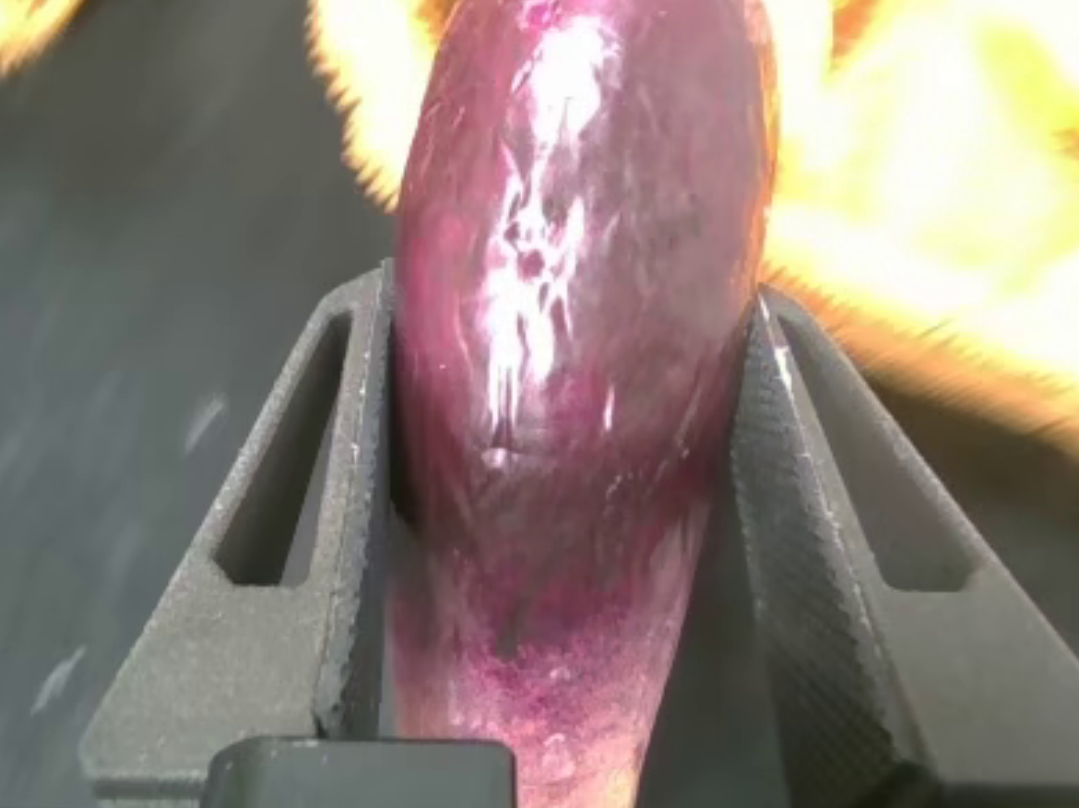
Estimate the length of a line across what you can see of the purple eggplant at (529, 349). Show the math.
Actual size ≈ 4.0 cm
Edges: (398, 333), (735, 375)
Apparent size = √((735 - 398)² + (375 - 333)²) = 340 px
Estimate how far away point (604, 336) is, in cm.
9.6
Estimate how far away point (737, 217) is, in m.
0.10
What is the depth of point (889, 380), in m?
0.24
